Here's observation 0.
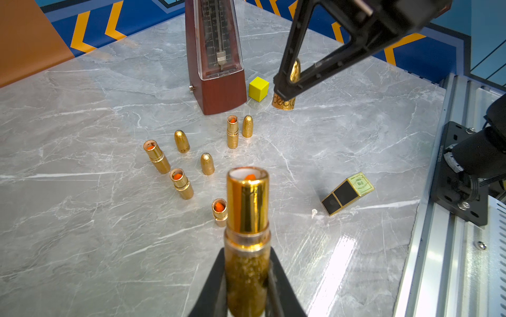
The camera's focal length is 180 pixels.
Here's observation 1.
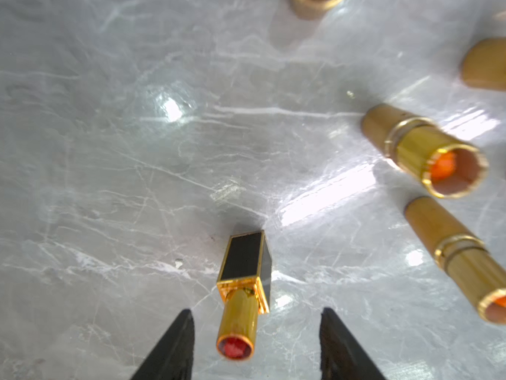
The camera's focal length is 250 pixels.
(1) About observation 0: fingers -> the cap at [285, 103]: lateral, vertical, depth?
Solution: 0.033 metres to the right, then 0.055 metres up, then 0.097 metres forward
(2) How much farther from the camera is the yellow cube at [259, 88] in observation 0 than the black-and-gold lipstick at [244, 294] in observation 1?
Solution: 0.225 metres
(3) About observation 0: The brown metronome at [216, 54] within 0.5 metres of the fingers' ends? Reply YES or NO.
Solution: YES
